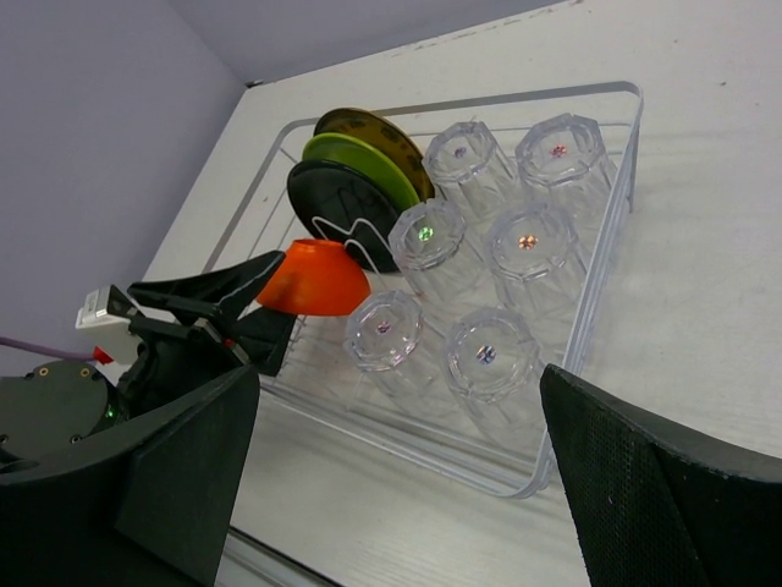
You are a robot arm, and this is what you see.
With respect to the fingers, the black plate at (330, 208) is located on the left.
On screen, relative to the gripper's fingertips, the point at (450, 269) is higher.
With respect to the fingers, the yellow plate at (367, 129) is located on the left.
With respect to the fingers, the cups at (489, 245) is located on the right.
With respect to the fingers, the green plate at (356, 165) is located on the left.
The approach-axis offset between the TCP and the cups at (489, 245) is 7 inches.
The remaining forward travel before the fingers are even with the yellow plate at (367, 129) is 13 inches.
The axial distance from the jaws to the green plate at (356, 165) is 11 inches.
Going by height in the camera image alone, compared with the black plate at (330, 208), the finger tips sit lower.
